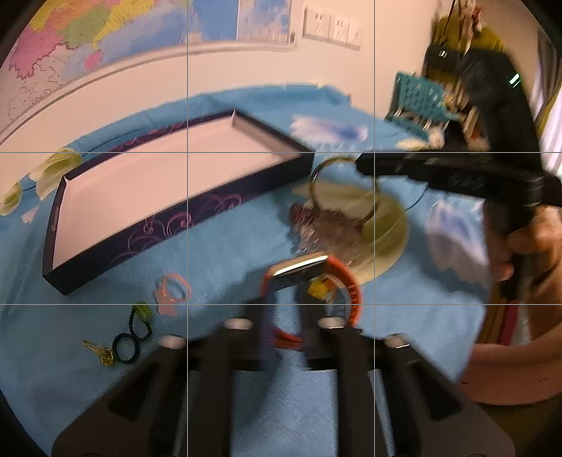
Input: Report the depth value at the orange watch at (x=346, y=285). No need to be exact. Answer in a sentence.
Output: It's roughly 14 centimetres from the lens.
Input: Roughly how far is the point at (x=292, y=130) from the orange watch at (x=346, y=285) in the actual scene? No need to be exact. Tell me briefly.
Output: Roughly 28 centimetres in a straight line.
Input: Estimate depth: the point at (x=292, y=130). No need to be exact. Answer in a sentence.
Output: It's about 33 centimetres away.
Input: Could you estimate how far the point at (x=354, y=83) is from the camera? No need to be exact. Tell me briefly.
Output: 58 centimetres, roughly.
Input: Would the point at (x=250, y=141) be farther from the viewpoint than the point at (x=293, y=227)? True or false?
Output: True.
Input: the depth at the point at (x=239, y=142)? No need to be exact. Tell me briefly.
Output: 29 centimetres, roughly.
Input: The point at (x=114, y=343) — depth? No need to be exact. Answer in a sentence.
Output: The point at (x=114, y=343) sits about 10 centimetres away.
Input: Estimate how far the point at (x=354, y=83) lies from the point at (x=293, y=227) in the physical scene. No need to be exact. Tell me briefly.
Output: About 66 centimetres.
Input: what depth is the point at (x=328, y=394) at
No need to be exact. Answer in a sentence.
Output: I'd say 10 centimetres.
